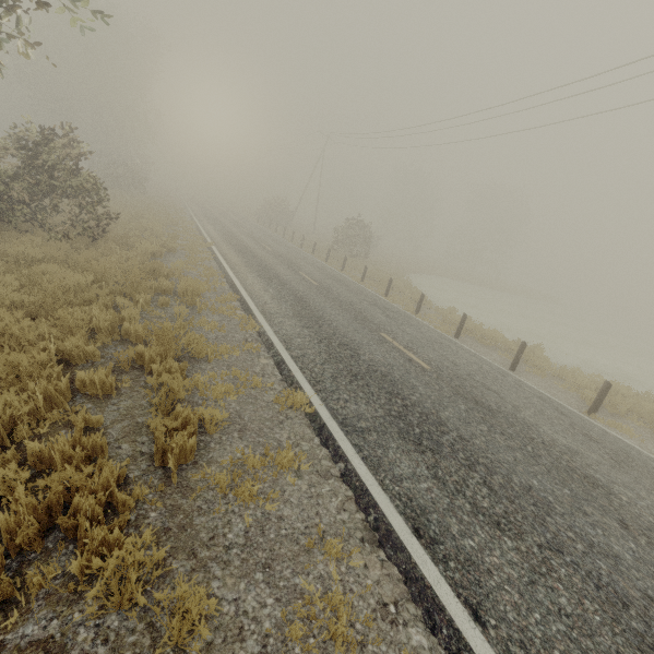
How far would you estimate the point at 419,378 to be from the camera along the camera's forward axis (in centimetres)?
801

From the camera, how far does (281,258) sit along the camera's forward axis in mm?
19182

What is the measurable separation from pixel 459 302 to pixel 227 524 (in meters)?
24.8

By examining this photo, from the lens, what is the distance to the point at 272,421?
17.9 ft

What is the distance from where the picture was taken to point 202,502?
3773mm

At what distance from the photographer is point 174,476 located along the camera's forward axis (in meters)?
3.86

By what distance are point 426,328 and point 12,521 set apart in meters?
12.1

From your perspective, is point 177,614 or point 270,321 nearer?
point 177,614

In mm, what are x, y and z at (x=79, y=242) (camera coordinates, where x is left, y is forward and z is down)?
(8180, 11433, -2780)

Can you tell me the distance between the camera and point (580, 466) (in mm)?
6116

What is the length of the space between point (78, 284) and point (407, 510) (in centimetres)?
851

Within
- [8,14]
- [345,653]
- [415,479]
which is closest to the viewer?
[345,653]

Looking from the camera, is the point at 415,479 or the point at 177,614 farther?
the point at 415,479

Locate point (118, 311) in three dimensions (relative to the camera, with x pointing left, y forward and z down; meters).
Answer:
(4.71, 7.84, -0.35)

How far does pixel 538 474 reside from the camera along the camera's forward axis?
18.2ft

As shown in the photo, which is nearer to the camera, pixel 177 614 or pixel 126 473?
pixel 177 614

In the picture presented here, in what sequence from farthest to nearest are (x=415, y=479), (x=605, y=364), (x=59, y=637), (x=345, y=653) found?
(x=605, y=364)
(x=415, y=479)
(x=345, y=653)
(x=59, y=637)

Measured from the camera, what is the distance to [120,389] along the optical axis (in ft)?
17.2

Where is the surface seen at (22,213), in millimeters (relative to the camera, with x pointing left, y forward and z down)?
(9459, 10736, -3531)

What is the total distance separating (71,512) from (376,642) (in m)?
2.88

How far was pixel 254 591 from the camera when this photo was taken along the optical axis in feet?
10.1
